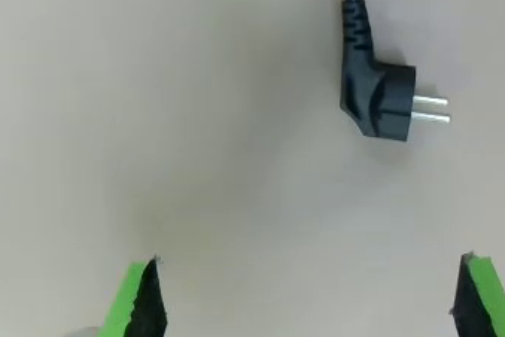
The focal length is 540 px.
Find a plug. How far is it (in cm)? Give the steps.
Location: (379, 97)
Edges: (341, 107), (394, 64)
Size in pixels = √((394 - 341)² + (107 - 64)²) = 68 px
Real size ≈ 3.1 cm
Depth = focal length × real size / size in pixels = 540 × 3.1 / 68 = 24.6 cm
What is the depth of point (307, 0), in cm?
25.5
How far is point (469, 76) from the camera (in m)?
0.27
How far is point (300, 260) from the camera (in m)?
0.28
